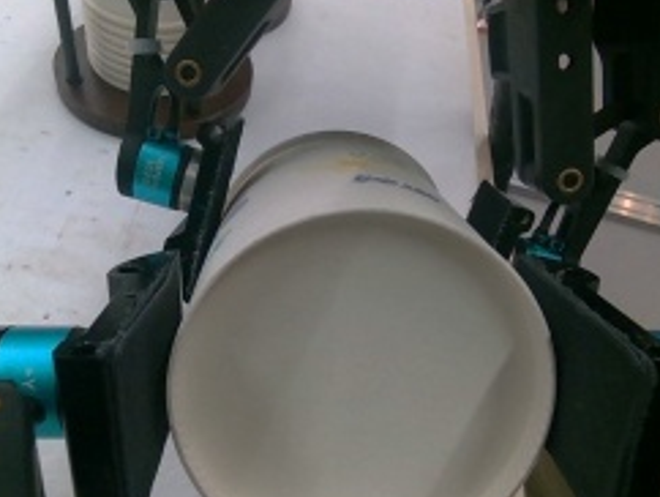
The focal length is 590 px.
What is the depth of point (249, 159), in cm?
30.5
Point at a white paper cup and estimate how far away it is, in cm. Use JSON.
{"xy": [361, 372], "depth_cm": 8.5}
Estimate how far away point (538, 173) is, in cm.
12.3
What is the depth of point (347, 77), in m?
0.362
